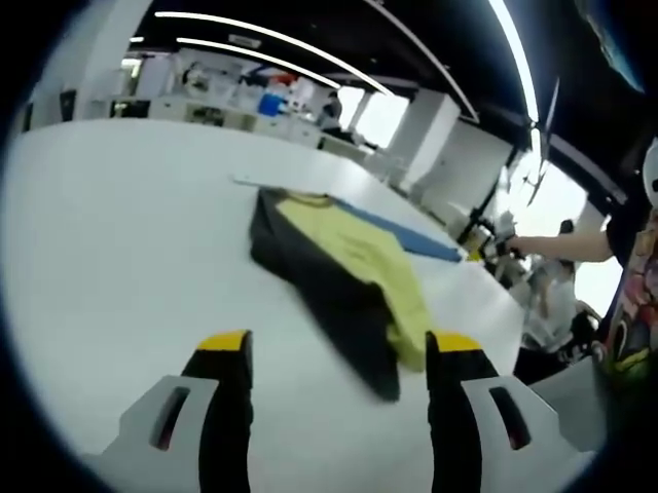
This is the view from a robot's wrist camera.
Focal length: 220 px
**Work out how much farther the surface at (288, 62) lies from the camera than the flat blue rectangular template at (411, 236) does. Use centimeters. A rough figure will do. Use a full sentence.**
The front-to-back separation from the flat blue rectangular template at (411, 236) back to the surface at (288, 62) is 410 cm.

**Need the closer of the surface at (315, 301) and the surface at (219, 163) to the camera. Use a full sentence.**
Of the surface at (219, 163) and the surface at (315, 301), the one nearer the lens is the surface at (315, 301).

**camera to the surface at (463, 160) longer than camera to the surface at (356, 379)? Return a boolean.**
True

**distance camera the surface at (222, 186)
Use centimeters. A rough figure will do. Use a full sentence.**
Judging by eye, the surface at (222, 186) is 37 cm from the camera.

